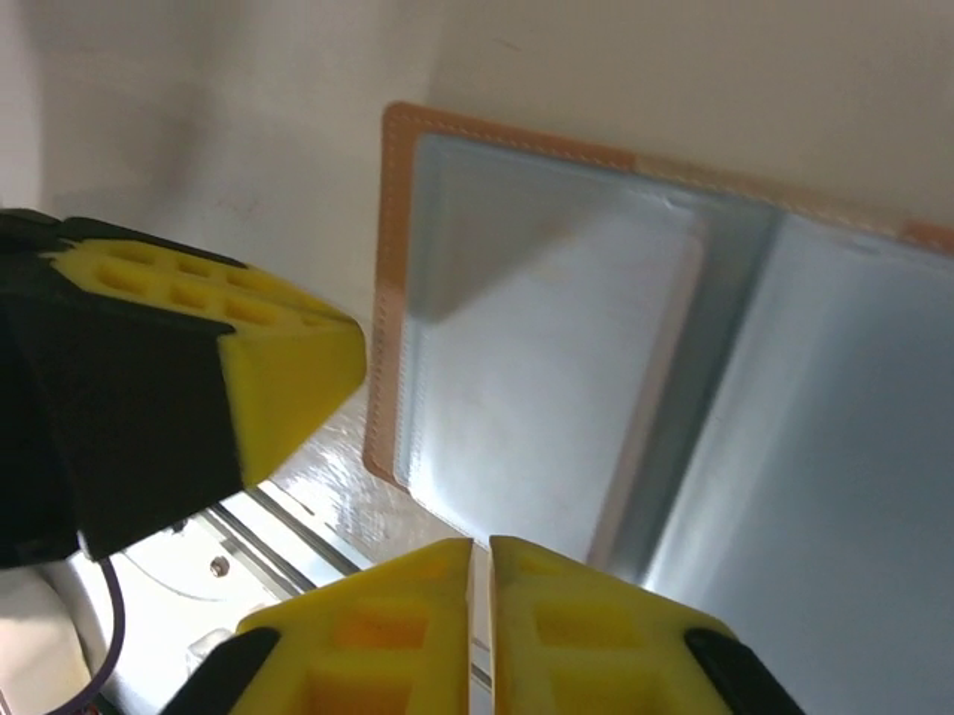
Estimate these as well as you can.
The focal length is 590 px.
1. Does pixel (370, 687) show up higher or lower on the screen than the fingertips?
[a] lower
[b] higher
[a]
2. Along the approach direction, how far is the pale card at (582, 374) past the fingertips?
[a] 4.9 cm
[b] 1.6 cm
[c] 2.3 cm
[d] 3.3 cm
[d]
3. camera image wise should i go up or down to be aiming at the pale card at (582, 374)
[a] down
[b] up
[b]
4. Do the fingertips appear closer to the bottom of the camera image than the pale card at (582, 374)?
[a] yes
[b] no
[a]
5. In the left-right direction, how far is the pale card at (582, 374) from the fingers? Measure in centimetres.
right by 2.0 cm
